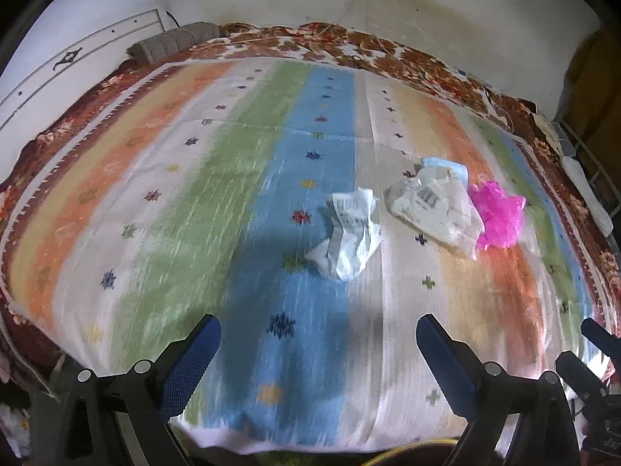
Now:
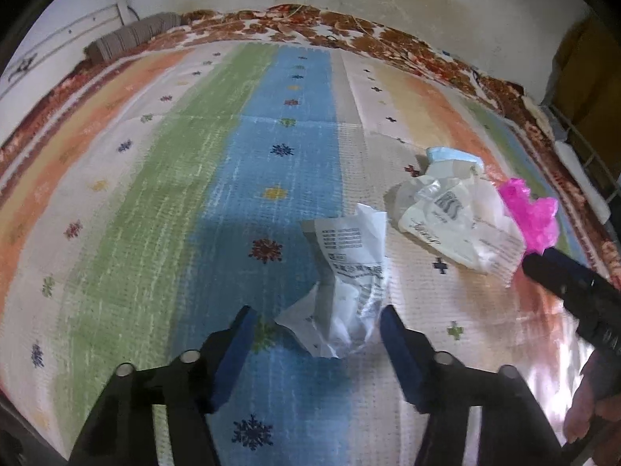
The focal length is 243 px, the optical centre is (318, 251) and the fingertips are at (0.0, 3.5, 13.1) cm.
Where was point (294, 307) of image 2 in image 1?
[317, 248]
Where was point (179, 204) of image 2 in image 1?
[241, 185]
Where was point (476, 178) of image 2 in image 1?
[450, 178]
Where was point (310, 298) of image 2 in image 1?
[327, 242]
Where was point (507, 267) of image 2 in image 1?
[469, 240]
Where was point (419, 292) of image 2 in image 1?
[403, 253]
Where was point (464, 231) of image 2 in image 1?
[440, 216]
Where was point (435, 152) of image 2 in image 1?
[426, 161]
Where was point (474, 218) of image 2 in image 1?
[449, 207]
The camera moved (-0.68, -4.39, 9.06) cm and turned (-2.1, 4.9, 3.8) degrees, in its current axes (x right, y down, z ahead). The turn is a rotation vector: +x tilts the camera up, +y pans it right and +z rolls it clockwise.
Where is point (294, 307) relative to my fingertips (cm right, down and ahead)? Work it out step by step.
In image 1: (317, 248)
Lens distortion: small
Corrected for the turn = (317, 248) rotated by (2.1, -4.9, -3.8) degrees = (296, 240)
Disparity in y = 240 - 307 = -67 px
Pixels from centre = 240 - 251 = -11 px
Depth = (focal length * move down - pixels from centre * move ahead) / disparity = (243 * (-4.39) - (-11) * 9.06) / (-67) = (-1066.77 - (-99.66)) / (-67) = -967.11 / (-67) = 14.4 cm
Right of the camera = (x - centre x) * depth / focal length = (294 - 318) * 14.4 / 243 = -1.4 cm
Down from the camera = (y - centre y) * depth / focal length = (307 - 251) * 14.4 / 243 = 3.3 cm
From the fingertips = (right, down, depth) - fingertips = (-1.4, 3.3, 14.4) - (0.0, 3.5, 13.1) = (-1.4, -0.2, 1.3) cm
Would closing now pinch that exact spot? maybe
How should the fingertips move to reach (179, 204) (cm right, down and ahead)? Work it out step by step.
In image 1: (241, 185)
Lens distortion: too large to triangulate
Estimated depth: about 17.5 cm
Right of the camera: about -11.5 cm
Down from the camera: about -3.8 cm
From the fingertips = (right, down, depth) - fingertips = (-11.5, -3.8, 17.5) - (0.0, 3.5, 13.1) = (-11.5, -7.3, 4.4) cm
Would closing now pinch that exact spot? no
